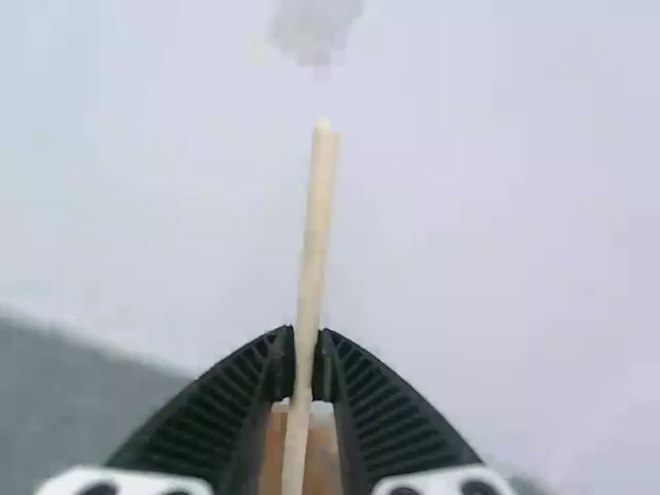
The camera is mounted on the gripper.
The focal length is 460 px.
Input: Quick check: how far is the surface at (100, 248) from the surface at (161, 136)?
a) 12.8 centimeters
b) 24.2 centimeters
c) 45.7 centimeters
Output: a) 12.8 centimeters
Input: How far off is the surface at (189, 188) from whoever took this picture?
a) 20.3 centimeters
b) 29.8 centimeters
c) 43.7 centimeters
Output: c) 43.7 centimeters
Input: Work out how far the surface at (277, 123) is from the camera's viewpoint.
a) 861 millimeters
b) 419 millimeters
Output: b) 419 millimeters
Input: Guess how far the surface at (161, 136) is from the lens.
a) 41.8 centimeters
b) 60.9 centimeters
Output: a) 41.8 centimeters
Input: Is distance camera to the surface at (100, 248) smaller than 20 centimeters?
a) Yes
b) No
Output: b) No
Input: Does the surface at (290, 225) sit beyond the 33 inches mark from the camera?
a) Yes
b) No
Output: b) No
